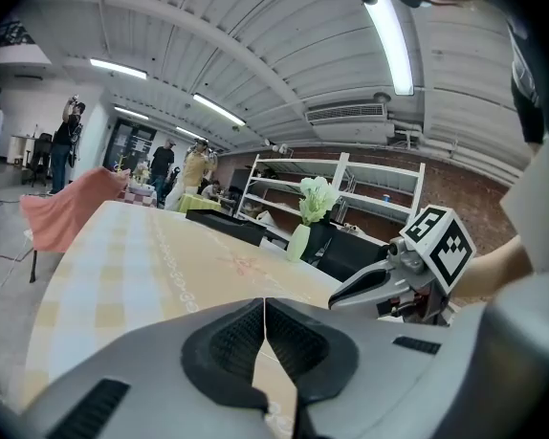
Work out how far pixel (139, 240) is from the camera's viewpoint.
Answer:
From the viewpoint of this photo, pixel (139, 240) is 21.3 centimetres away.
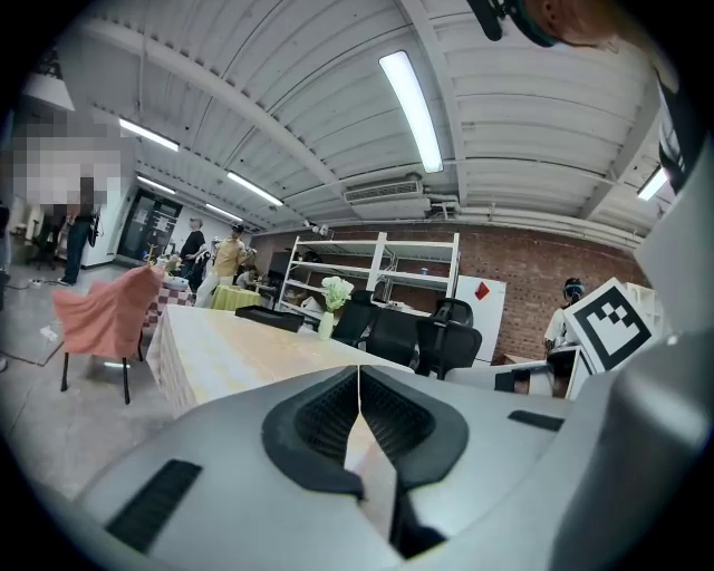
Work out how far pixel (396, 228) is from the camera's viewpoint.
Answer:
From the viewpoint of this photo, pixel (396, 228) is 289.2 centimetres away.
